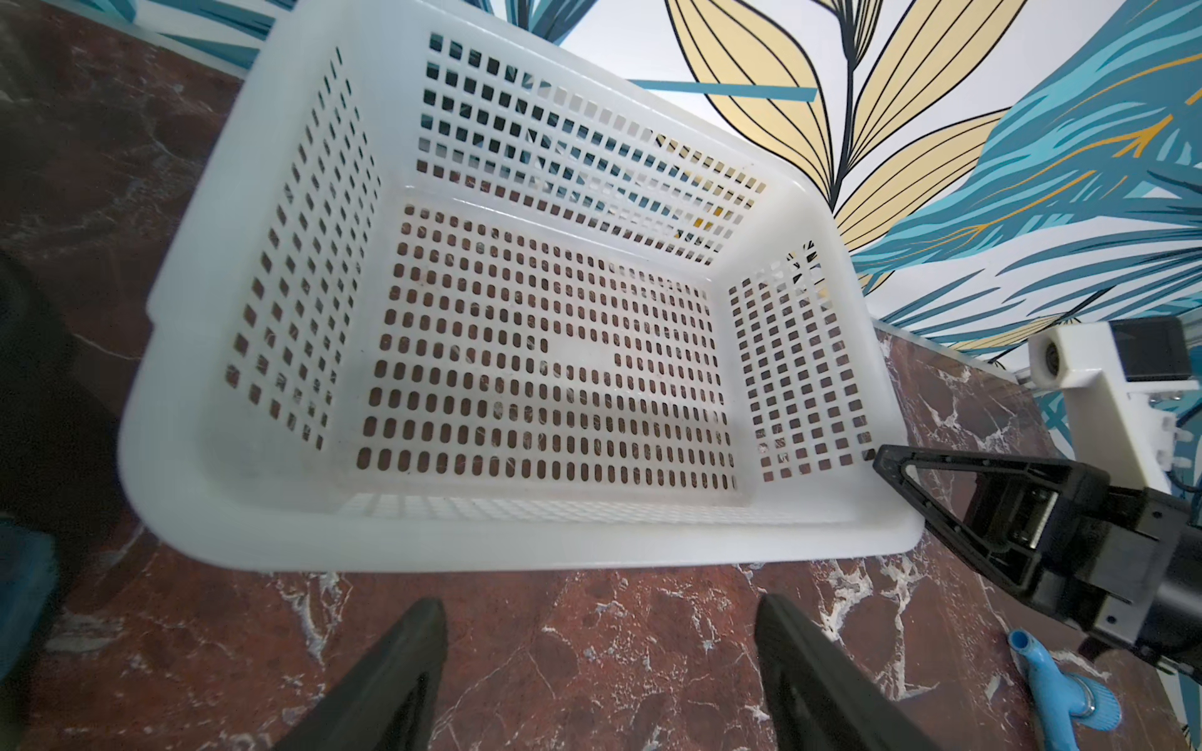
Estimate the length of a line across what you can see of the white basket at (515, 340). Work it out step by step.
Real size ~ 36.1 cm
Edge pixels: (155, 285), (857, 285)
Apparent size = 857 - 155 = 702 px
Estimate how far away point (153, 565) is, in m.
0.17
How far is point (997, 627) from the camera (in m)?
0.40
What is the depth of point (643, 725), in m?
0.23
